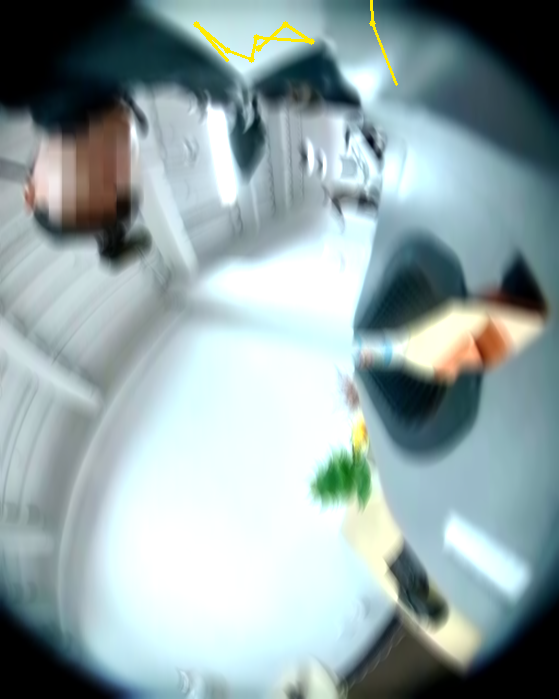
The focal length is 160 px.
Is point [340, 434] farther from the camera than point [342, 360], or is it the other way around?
point [342, 360]

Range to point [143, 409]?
105 centimeters

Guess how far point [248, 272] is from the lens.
155 centimeters

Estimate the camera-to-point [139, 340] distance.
131 centimeters

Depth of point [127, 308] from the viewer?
128 centimeters

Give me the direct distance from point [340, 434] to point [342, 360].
54 centimeters

